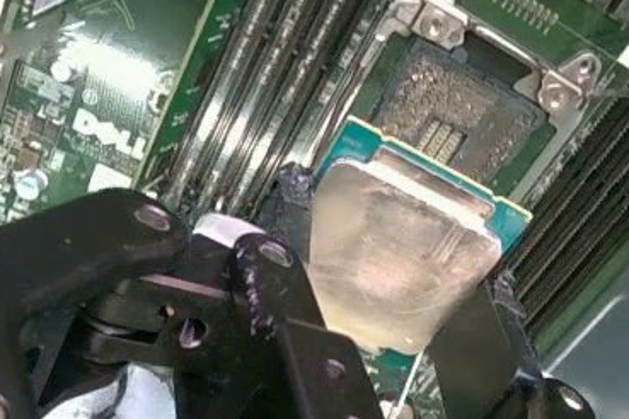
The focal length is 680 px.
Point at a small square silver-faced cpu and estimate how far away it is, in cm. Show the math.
Location: (399, 244)
Edge pixels: (310, 206), (468, 290)
Span in the image = √((468 - 310)² + (290 - 206)²) = 179 px
Physical span ≈ 4.0 cm
Depth = focal length × physical span / span in the image = 680 × 4.0 / 179 = 15.2 cm
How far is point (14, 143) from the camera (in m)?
0.234
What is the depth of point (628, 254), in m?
0.257
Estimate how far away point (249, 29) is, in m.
0.210
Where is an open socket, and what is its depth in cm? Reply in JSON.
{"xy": [454, 101], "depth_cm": 22.1}
